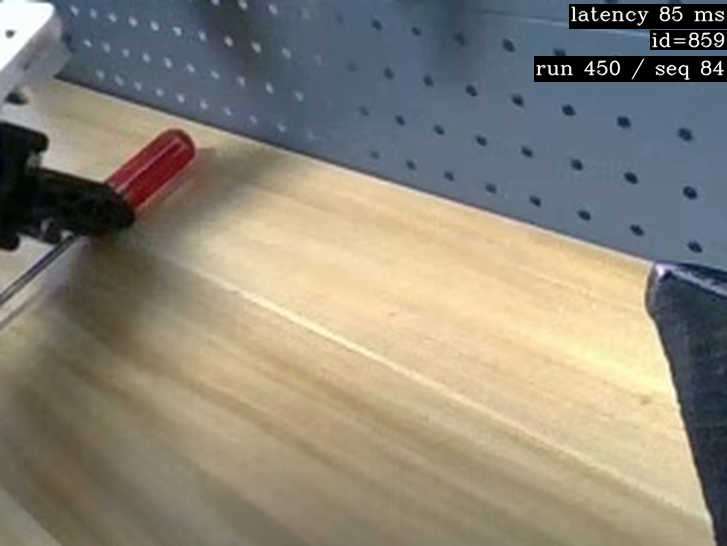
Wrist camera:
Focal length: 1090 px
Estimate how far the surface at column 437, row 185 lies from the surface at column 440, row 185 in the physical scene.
0.2 cm
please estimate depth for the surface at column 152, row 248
55.6 cm
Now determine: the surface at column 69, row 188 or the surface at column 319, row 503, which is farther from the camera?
The surface at column 69, row 188
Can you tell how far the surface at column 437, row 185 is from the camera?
52.2 cm
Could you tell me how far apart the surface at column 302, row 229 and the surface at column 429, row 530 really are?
20.6 cm
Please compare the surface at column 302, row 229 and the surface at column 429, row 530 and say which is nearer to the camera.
The surface at column 429, row 530
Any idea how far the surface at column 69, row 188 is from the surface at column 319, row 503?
23.8 cm
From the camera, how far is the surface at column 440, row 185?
52.0 cm
